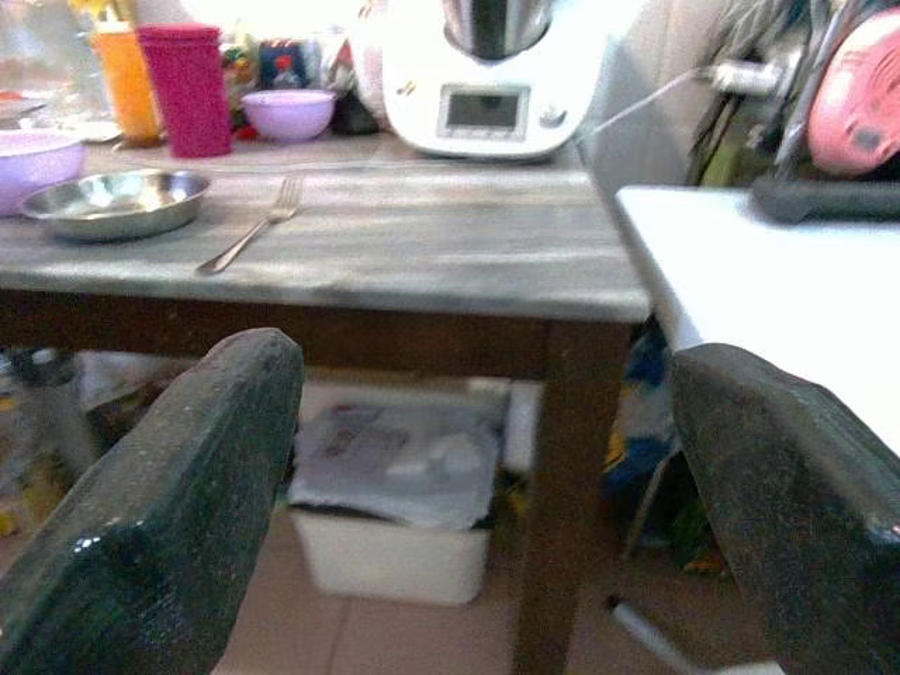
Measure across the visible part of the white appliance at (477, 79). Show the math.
Actual span ≈ 28.1 cm
Edges: (383, 79), (596, 79)
Span in the image = 596 − 383 = 213 px
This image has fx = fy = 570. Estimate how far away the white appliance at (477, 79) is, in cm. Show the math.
Distance = focal length × actual span / span in the image = 570 × 28.1 / 213 = 75.2 cm
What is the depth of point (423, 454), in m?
0.92
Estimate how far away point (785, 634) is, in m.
0.07
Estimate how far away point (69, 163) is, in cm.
54.7
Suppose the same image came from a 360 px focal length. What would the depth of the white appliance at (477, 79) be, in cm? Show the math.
Distance = focal length × actual span / span in the image = 360 × 28.1 / 213 = 47.5 cm
